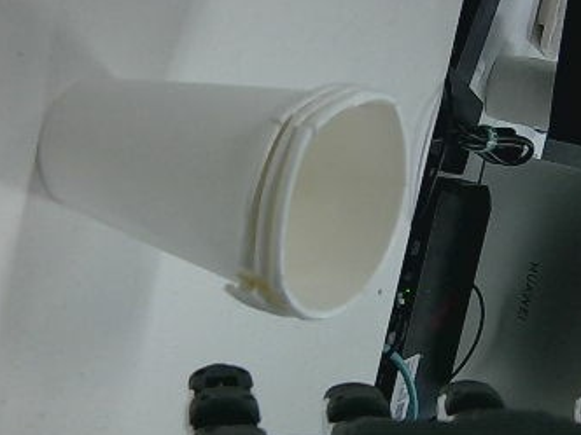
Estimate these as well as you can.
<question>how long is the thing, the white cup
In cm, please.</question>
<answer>13.6</answer>
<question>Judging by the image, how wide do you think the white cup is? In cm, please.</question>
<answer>6.2</answer>
